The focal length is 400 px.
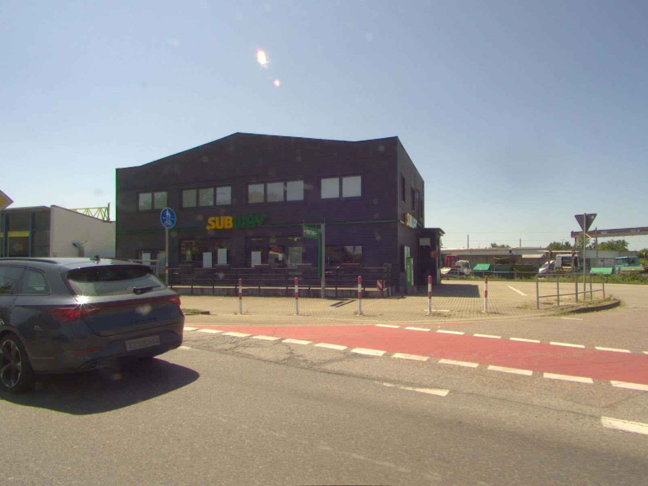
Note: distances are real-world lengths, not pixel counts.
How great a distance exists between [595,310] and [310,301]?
9.71 m

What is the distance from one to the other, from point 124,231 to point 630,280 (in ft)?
139

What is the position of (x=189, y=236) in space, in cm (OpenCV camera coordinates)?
(-780, -35, 2364)

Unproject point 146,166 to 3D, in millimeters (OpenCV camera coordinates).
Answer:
(-10934, -4532, 25250)

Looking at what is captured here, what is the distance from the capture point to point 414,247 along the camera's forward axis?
24.2m

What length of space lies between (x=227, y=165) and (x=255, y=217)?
11.7 feet

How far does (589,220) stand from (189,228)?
20086 mm

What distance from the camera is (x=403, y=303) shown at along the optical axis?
1406cm

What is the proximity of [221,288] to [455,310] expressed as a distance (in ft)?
38.0

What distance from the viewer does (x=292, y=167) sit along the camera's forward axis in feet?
70.0

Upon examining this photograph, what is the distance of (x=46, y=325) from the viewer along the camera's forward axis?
4250 mm

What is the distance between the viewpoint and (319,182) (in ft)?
68.3

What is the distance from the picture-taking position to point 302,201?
69.3 ft

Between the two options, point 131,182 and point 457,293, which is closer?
point 457,293

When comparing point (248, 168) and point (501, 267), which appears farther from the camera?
point (501, 267)

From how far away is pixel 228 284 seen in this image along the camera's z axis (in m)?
19.1

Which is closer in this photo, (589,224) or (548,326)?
(548,326)

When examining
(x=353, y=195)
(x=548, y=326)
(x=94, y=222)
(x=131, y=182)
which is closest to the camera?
(x=548, y=326)

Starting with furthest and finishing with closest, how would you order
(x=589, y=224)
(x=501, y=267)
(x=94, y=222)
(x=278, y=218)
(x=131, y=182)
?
(x=501, y=267) > (x=94, y=222) > (x=131, y=182) > (x=278, y=218) > (x=589, y=224)

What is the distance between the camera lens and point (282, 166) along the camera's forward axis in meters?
21.6

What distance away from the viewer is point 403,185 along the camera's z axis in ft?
69.5

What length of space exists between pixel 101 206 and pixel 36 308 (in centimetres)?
3939

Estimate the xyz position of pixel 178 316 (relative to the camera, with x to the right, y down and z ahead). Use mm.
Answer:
(-1820, 887, 5089)
